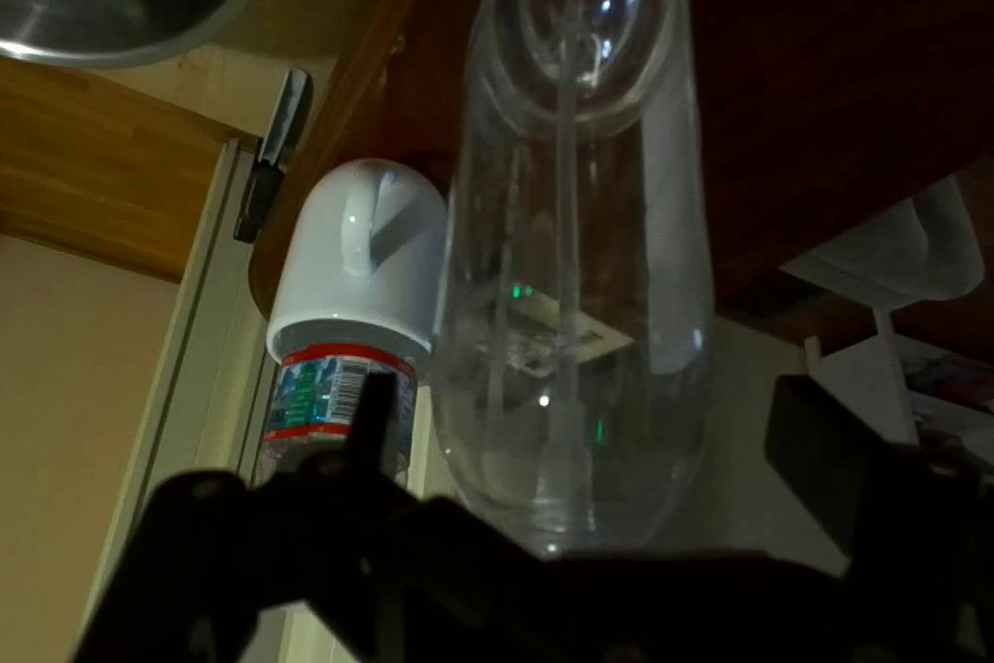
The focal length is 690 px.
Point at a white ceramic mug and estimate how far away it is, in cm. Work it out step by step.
Position in the image: (367, 241)
Edge pixels: (350, 329), (374, 159)
Size in pixels = sqrt((374 - 350)**2 + (329 - 159)**2) = 172 px
True size ~ 7.2 cm
Distance from the camera = focal length * true size / size in pixels = 690 * 7.2 / 172 = 28.9 cm
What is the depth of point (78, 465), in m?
2.258
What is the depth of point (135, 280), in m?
2.601
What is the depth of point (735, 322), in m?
2.475
